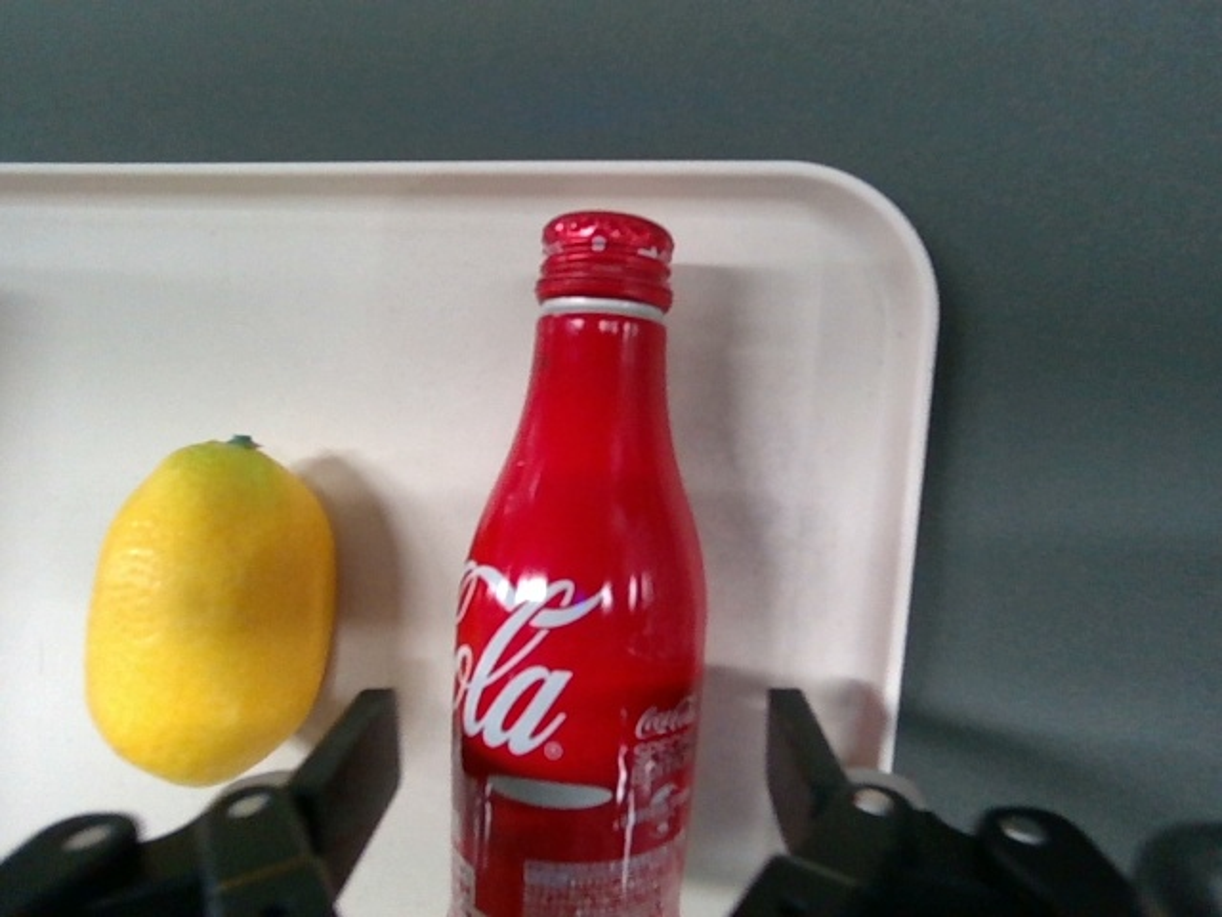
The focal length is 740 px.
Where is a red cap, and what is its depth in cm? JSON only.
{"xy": [600, 253], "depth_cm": 15.4}
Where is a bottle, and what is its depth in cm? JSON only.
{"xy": [579, 648], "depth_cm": 13.9}
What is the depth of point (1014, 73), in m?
0.175
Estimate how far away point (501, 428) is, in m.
0.202
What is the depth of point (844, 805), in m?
0.099
